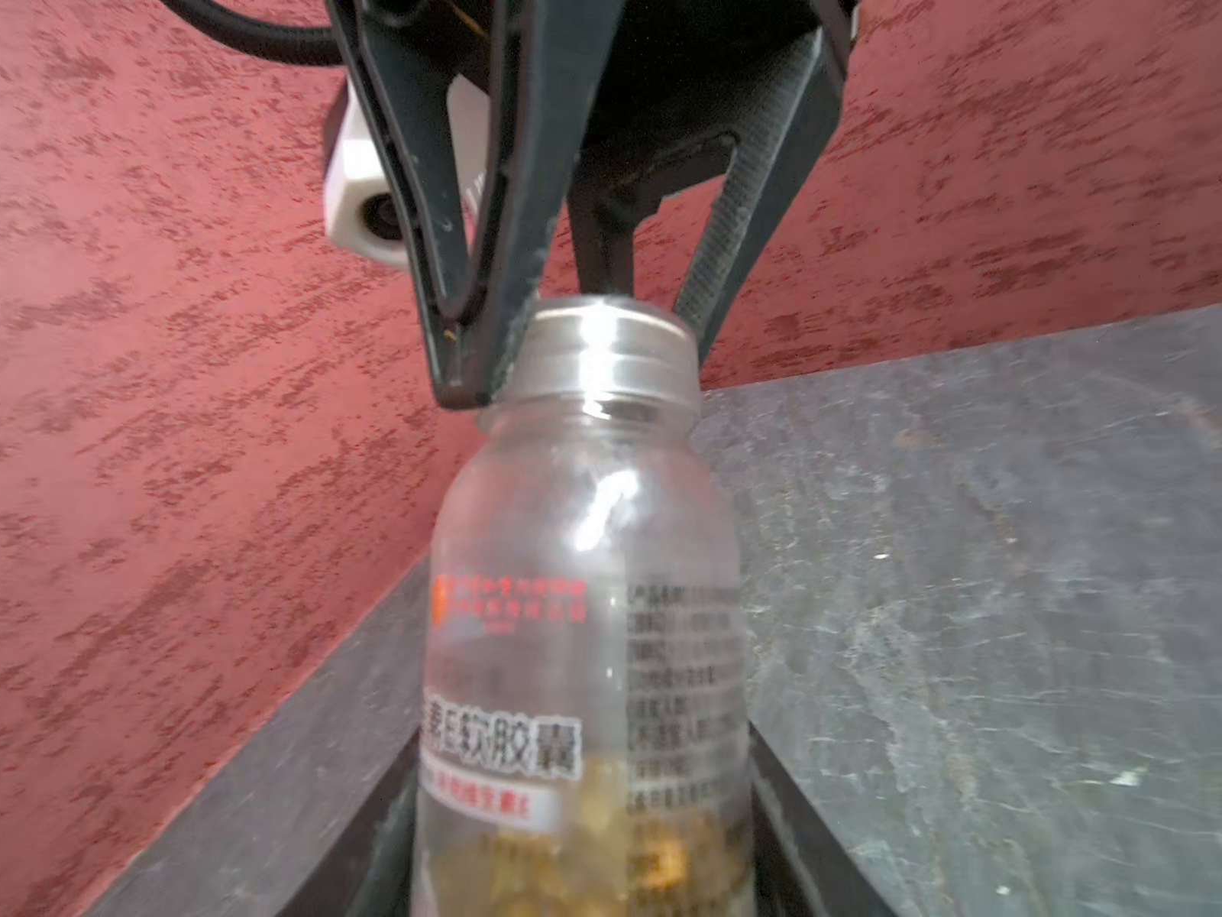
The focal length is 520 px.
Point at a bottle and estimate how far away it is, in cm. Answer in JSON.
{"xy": [584, 743], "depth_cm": 5.9}
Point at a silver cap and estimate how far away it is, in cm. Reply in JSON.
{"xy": [599, 345], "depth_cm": 7.5}
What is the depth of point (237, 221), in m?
0.462
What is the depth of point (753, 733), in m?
0.087
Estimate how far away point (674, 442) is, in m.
0.078
